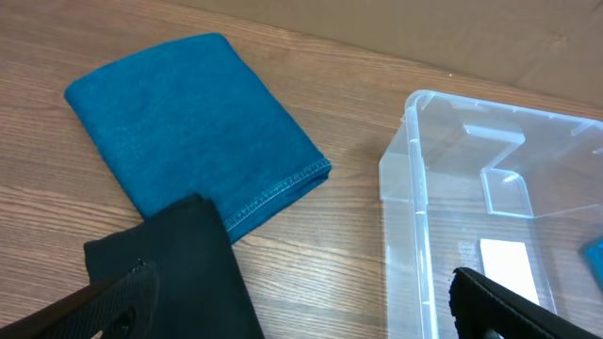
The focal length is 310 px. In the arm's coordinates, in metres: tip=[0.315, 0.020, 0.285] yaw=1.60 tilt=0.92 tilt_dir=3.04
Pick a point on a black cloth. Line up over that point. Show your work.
Black cloth: pixel (203, 311)
Where the gripper would land: (258, 307)
Gap right in the picture: about -0.054 m
Gap up in the picture: about -0.006 m
Picture right, in the arm's axes = (cos(yaw), sin(yaw)) = (cos(1.60), sin(1.60)) = (-0.029, 1.000)
Picture up, in the arm's axes = (-sin(yaw), cos(yaw)) = (-1.000, -0.029)
Move = gap right * picture right + gap up * picture up = -0.054 * (-0.029, 1.000) + (-0.006) * (-1.000, -0.029) = (0.008, -0.054) m
Goal = tip + move = (0.315, 0.020) + (0.008, -0.054) = (0.323, -0.034) m
Length of the move = sqrt(0.008^2 + (-0.054)^2) = 0.055 m
Lined up before the move (within 0.02 m)? 0.055 >= 0.02, so no
